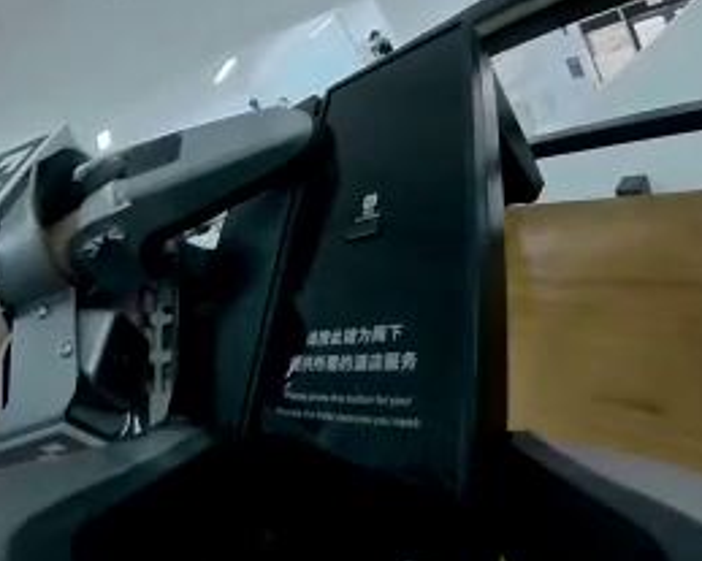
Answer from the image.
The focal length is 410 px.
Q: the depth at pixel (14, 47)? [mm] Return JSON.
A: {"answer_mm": 3285}
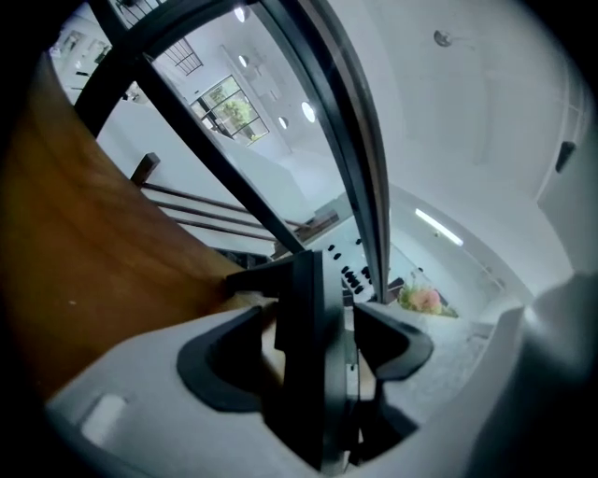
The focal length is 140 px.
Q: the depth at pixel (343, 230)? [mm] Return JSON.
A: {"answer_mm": 4709}
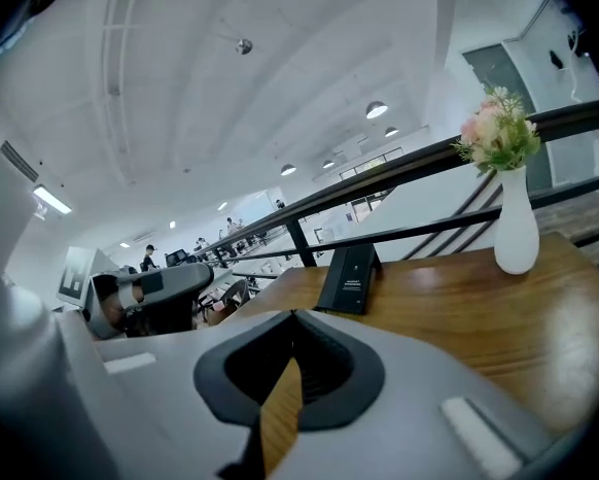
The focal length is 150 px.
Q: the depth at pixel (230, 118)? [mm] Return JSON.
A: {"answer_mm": 3408}
